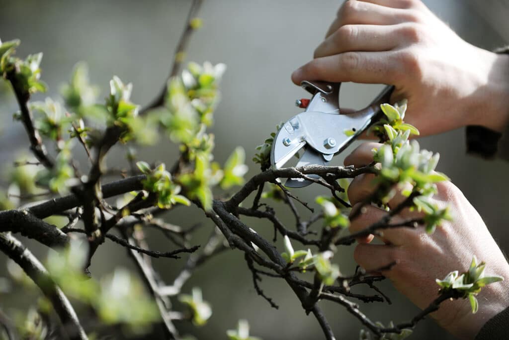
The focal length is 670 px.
Depth of point [309, 173] from the viewer? In inches, please.
Answer:
17.6
Depth of the pruning shears at [322, 128] from the viewer? In inches, please.
Answer:
21.4
Depth of point [194, 183] from the viewer? In inches, please.
Answer:
14.7
Depth of the metal blade at [288, 142] from the viewer? In inches, please.
Answer:
19.8
Depth of point [0, 104] from the viewer? In inches, please.
Answer:
25.0
Depth of point [503, 81] from the viewer? In inches, please.
Answer:
27.1
Not the pixel distance, the real one: how far is the pruning shears at [322, 128] from the metal blade at [288, 142]? In inches, please.
Answer:
2.0
